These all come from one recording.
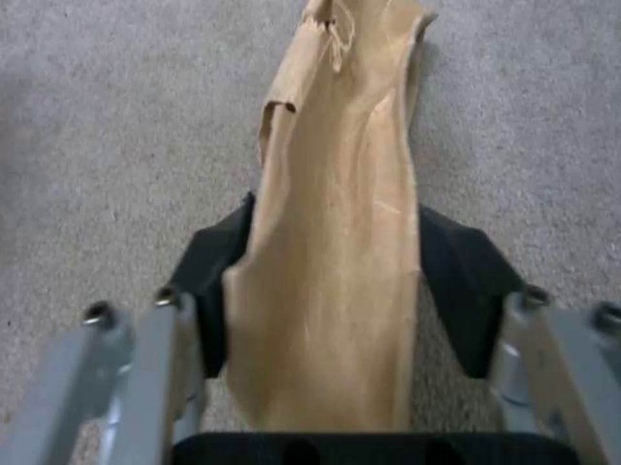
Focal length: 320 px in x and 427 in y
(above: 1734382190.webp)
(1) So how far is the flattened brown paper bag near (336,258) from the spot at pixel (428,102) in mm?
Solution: 118 mm.
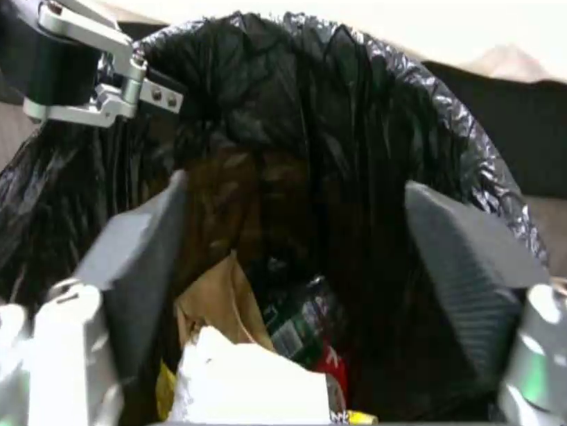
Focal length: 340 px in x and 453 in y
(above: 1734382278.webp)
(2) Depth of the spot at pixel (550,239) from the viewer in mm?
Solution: 537 mm.
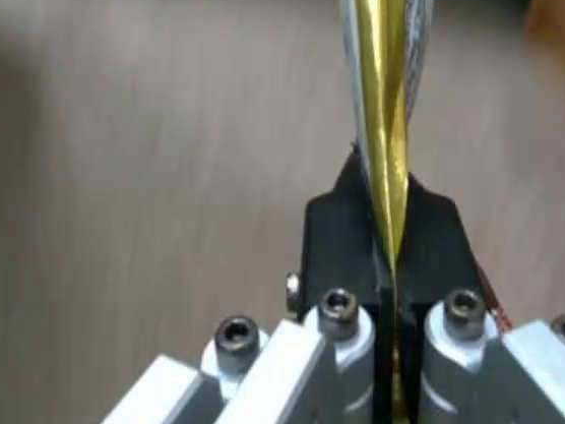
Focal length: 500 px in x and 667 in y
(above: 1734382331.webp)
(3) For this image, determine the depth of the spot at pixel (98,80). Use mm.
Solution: 367 mm.
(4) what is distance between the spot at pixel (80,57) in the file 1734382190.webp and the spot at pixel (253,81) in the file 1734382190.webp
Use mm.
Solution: 129 mm.
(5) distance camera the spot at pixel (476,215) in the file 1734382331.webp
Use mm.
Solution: 319 mm.
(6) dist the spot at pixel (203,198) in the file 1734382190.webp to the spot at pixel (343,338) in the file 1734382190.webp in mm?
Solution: 106 mm.
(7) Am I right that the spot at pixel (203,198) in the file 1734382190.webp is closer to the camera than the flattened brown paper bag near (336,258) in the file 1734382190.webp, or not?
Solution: No.
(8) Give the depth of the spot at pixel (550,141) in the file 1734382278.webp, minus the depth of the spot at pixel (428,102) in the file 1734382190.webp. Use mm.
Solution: 265 mm.
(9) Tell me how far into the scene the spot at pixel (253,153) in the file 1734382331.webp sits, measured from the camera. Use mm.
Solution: 332 mm.
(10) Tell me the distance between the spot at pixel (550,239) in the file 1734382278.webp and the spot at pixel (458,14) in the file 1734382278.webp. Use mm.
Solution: 331 mm.
